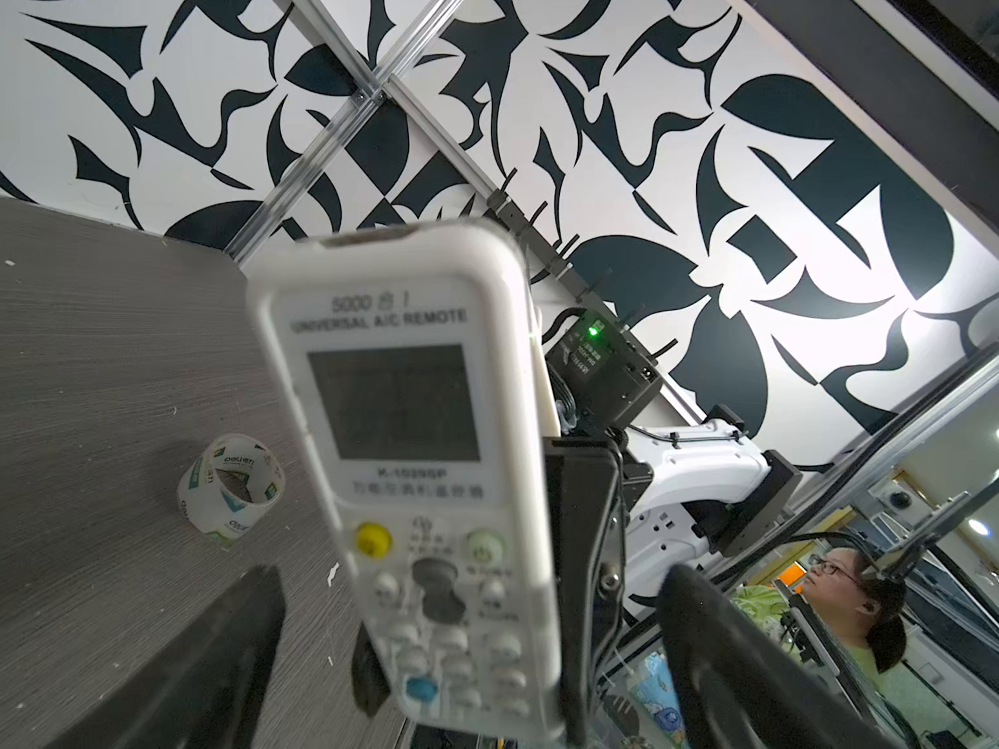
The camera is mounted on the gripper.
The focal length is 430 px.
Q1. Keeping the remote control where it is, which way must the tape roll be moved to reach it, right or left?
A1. right

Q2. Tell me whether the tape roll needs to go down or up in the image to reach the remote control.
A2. up

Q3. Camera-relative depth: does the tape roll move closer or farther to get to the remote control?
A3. closer

